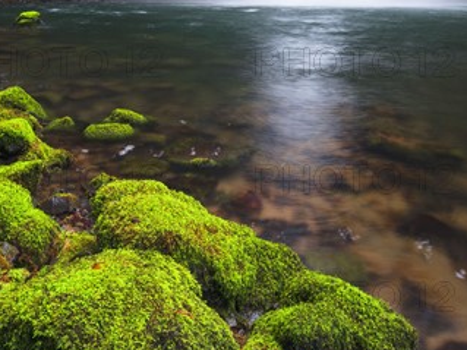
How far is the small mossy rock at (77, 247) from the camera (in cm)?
376.5
